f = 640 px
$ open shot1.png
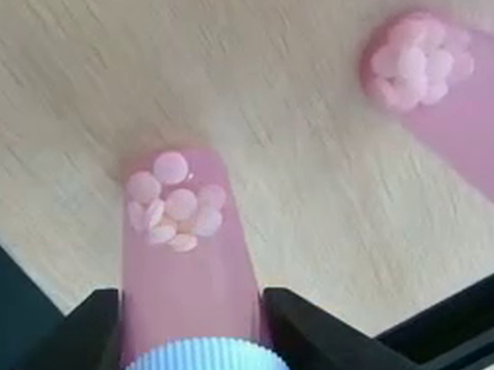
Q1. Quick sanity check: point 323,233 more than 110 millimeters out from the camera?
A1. Yep

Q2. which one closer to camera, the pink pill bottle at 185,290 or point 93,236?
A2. The pink pill bottle at 185,290

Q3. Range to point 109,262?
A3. 145 millimeters

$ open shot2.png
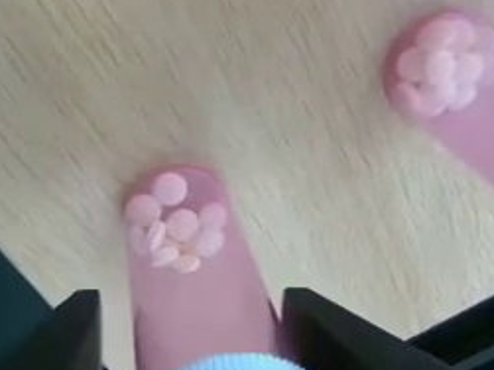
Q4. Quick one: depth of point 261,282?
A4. 111 millimeters

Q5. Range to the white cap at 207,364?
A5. 77 millimeters

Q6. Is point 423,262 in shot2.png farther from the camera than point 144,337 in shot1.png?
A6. Yep

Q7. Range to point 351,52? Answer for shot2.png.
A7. 129 millimeters

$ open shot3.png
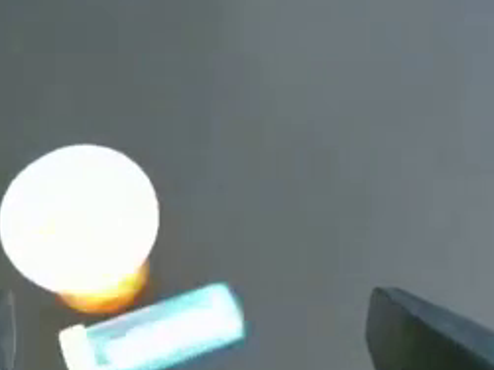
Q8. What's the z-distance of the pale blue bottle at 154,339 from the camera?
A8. 228 millimeters

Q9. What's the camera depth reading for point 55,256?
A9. 183 millimeters

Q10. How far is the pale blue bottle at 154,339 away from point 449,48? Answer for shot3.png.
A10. 184 millimeters

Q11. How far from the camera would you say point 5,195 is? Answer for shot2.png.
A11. 122 millimeters

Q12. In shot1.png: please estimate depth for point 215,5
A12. 124 millimeters

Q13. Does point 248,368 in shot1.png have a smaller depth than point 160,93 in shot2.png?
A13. Yep

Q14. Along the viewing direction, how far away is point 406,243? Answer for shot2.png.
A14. 159 millimeters

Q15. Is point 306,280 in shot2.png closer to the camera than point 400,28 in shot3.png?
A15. Yep

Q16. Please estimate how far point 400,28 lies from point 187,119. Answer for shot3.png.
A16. 106 millimeters

